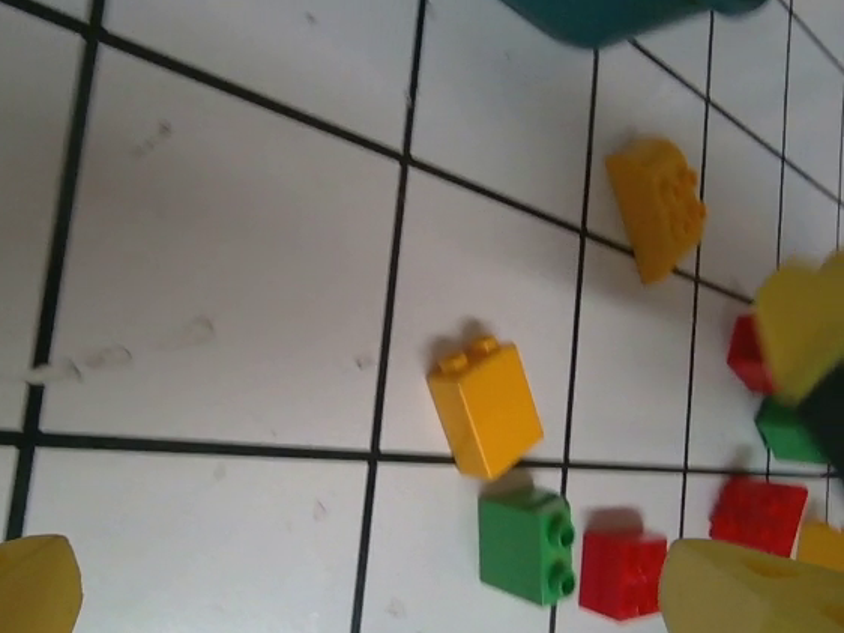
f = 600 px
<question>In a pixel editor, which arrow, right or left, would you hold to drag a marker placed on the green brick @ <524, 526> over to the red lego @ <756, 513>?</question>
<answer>right</answer>
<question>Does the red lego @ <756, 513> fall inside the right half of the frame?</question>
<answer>yes</answer>
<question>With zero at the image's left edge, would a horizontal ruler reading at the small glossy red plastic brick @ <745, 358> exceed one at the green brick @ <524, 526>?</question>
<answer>yes</answer>
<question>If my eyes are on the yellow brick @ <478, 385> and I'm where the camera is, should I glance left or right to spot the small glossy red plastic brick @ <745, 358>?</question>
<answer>right</answer>
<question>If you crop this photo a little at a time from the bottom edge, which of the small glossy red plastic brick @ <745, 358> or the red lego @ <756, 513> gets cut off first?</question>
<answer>the red lego</answer>
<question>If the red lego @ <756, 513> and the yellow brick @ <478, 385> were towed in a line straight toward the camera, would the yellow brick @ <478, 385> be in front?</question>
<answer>yes</answer>
